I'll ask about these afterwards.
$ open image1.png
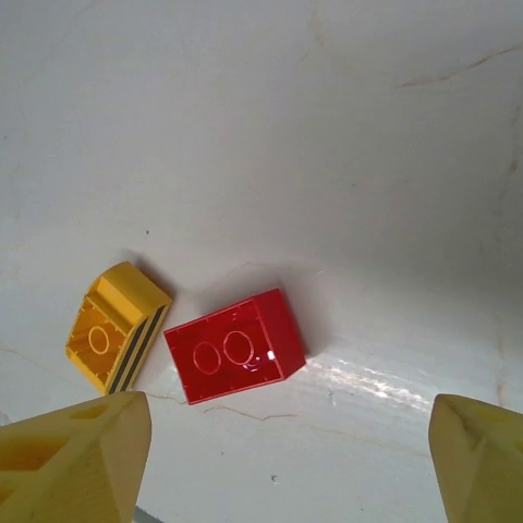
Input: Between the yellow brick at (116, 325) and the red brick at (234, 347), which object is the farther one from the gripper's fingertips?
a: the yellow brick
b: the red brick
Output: a
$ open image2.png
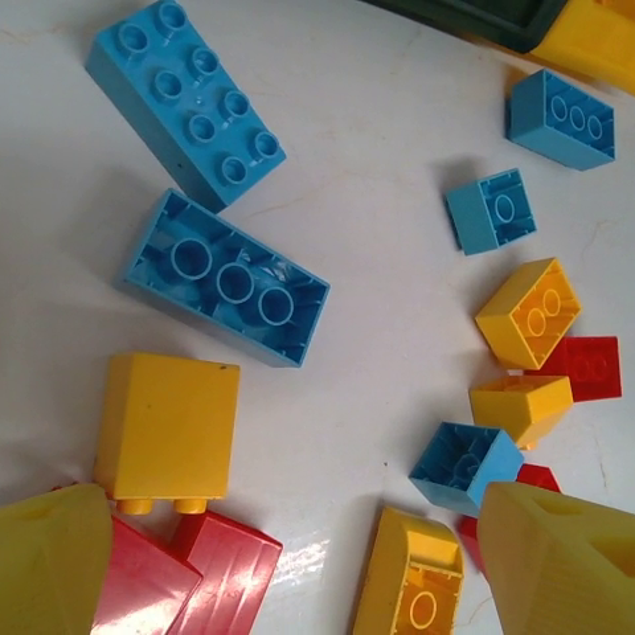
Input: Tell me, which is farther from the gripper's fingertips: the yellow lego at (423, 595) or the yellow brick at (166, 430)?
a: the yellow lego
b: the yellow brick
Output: a
